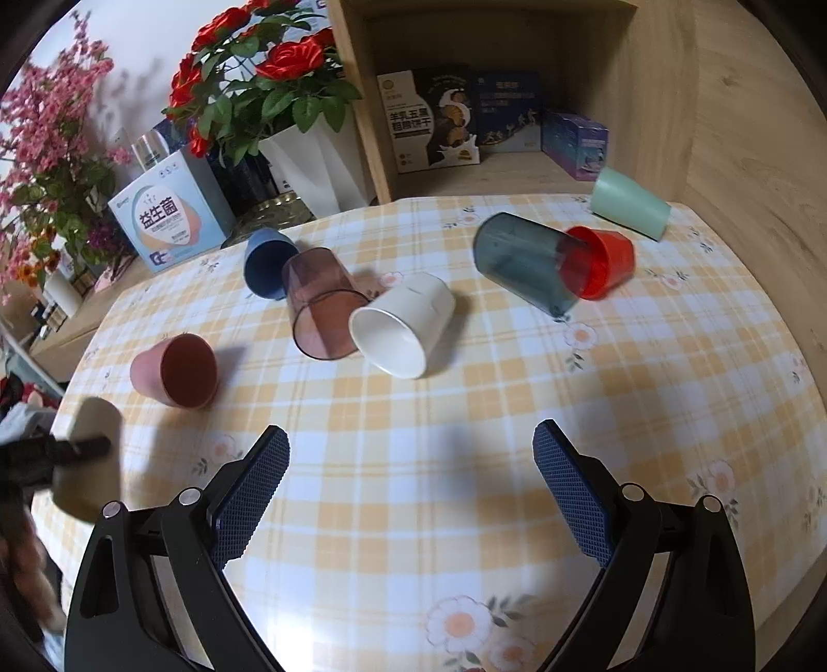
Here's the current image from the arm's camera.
Moving straight at a fixed speed, which of the red cup located at (613,250) or the white vase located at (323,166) would take the camera fewer seconds to touch? -> the red cup
For which would a laser rangefinder at the camera measure a longer light flight time: the white cup located at (386,327) or the white vase? -> the white vase
If every pixel's x is replaced by image width minus x, does the white vase then sit to the left or right of the red cup located at (613,250)? -> right
Suppose the light green cup located at (618,199) gets bumped rightward in the photo. Does that move it toward the centre? -> no
If a crop box centered on the white vase were slid until it was centered on the light green cup located at (618,199), would it slide left or right? -> right
Which would be the incorrect pick if the instruction was 'take the one on the left in this view', the white cup located at (386,327) or the red cup located at (613,250)? -> the red cup
